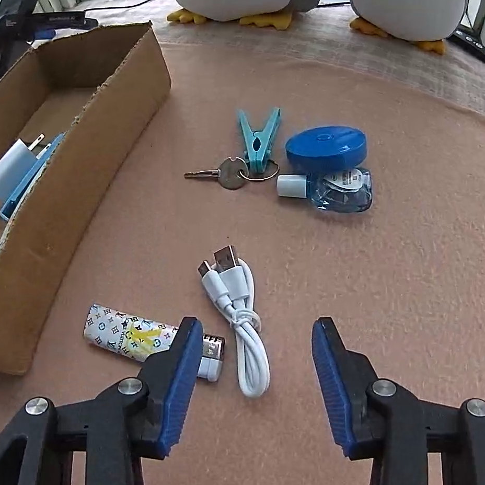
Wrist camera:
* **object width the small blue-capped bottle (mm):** 21
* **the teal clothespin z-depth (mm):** 200
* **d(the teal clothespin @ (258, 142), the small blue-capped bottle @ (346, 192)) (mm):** 66
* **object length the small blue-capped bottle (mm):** 48
